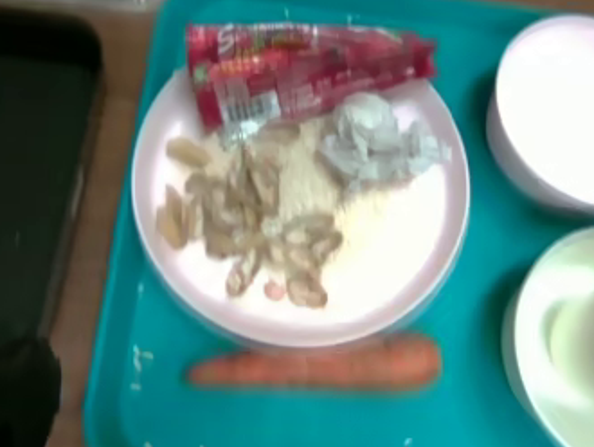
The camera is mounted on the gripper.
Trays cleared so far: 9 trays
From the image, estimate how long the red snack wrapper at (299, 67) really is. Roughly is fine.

0.14 m.

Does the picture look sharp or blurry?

Rather blurry.

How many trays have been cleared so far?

So far, 9 trays have been cleared.

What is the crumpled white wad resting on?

The plate.

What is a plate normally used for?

A plate is normally used for holding or serving food.

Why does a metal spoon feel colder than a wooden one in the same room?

Metal conducts heat away from your hand faster than wood does.

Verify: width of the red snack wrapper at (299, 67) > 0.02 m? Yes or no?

Yes.

